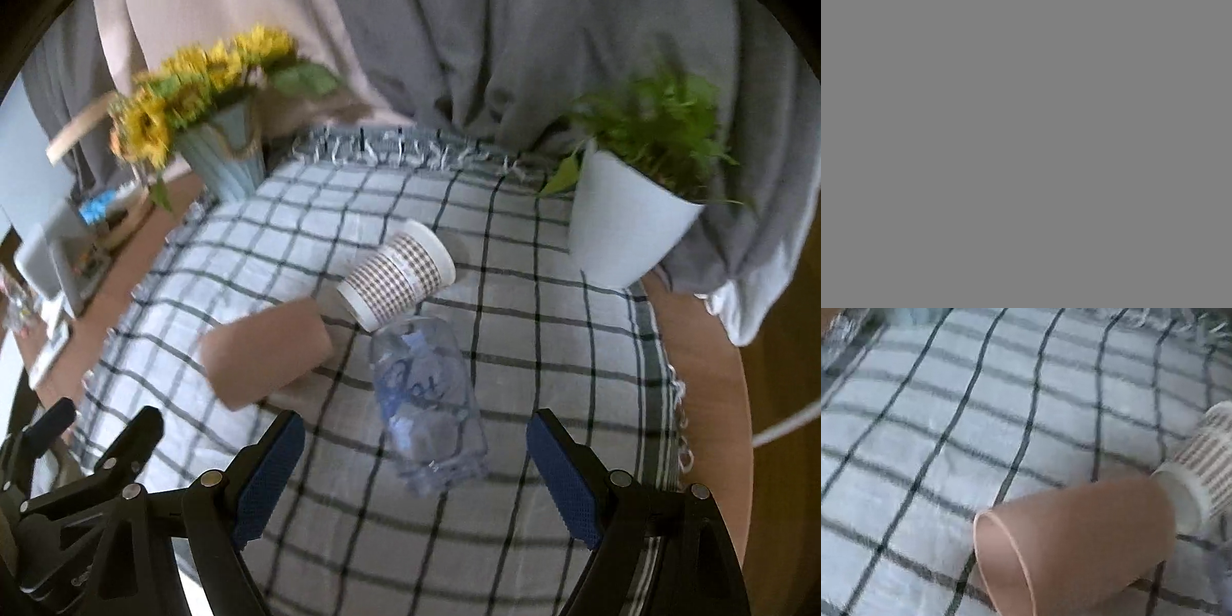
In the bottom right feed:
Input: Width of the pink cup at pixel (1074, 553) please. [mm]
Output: Around 65 millimetres across.
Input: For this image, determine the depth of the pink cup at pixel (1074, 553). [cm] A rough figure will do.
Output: 20 centimetres from the camera.
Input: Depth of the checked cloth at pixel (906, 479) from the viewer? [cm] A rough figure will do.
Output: It's 30 centimetres away.
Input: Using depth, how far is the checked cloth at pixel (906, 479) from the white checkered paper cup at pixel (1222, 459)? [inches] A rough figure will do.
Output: Roughly 9 inches in a straight line.
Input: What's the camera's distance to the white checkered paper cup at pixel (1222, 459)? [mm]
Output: I'd estimate 241 millimetres.
